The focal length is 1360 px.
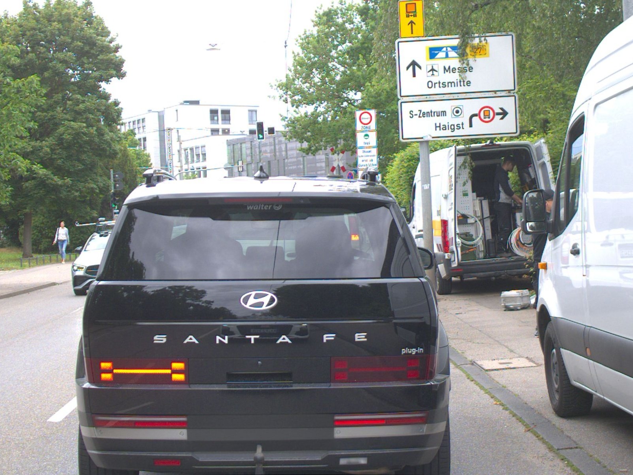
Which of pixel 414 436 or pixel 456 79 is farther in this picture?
pixel 456 79

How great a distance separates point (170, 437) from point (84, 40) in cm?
5437

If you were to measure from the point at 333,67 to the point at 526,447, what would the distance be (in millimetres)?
53858

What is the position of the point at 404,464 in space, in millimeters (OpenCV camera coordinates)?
(402, 1026, 6168)

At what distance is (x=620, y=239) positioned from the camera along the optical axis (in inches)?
301

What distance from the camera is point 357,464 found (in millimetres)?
6066

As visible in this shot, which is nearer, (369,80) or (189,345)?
(189,345)

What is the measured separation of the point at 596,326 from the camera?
8460 mm

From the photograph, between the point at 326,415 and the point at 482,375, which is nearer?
the point at 326,415

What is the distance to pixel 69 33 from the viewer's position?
2301 inches

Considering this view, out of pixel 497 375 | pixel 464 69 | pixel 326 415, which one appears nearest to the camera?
pixel 326 415

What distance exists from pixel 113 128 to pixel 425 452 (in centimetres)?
5435

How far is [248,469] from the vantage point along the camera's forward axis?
605cm

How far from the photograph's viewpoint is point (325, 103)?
62.5 metres

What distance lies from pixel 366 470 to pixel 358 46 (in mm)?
56066

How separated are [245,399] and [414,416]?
2.55ft

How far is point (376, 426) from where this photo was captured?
6124 millimetres

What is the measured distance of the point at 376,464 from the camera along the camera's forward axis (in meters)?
6.09

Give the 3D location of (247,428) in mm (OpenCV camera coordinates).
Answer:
(-311, 855, 6105)

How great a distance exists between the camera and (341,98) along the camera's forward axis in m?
63.7

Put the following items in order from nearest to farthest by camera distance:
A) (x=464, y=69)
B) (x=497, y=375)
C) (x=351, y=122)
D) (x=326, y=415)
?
(x=326, y=415) → (x=497, y=375) → (x=464, y=69) → (x=351, y=122)

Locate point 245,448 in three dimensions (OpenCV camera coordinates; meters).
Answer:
(-0.31, 0.93, 6.03)

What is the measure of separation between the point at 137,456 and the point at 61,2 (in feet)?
183
